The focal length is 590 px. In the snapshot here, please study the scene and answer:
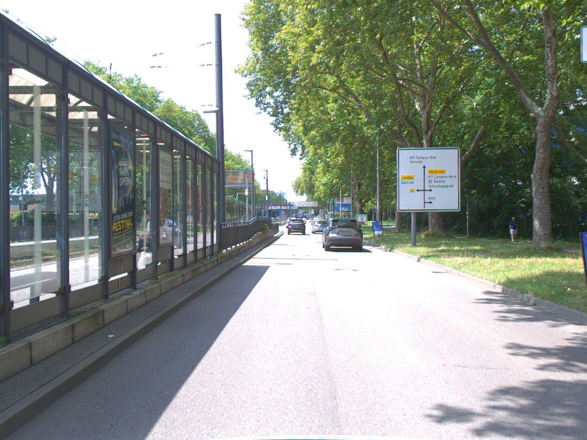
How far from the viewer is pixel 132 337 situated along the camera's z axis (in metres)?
6.96

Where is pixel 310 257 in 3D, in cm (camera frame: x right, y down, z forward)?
(68, 144, 2380)

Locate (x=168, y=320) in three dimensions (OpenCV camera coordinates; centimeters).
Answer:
(-182, 140, 867)

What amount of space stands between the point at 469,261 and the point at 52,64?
14769mm

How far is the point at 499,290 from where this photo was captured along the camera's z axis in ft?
43.1

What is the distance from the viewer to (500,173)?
2007 inches

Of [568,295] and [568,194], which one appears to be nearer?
[568,295]

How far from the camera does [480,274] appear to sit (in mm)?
15458

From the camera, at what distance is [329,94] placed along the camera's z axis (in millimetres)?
46604

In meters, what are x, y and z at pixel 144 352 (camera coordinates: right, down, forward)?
(-1.65, 1.40, 6.59)

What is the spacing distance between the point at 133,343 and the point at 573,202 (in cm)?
4931

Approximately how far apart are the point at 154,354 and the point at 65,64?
3269mm

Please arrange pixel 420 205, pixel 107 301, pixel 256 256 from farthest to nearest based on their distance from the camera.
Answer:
pixel 420 205, pixel 256 256, pixel 107 301

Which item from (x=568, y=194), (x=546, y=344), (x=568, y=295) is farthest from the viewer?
(x=568, y=194)

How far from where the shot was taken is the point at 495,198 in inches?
2084

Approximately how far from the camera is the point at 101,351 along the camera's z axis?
6182mm

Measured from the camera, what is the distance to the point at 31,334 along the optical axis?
5831mm

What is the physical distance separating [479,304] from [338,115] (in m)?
33.1

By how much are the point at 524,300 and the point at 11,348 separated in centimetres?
944

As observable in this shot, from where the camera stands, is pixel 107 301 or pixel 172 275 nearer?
pixel 107 301

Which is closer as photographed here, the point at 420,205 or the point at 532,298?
the point at 532,298

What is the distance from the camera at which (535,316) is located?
9600mm

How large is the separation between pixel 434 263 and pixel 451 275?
3617 millimetres
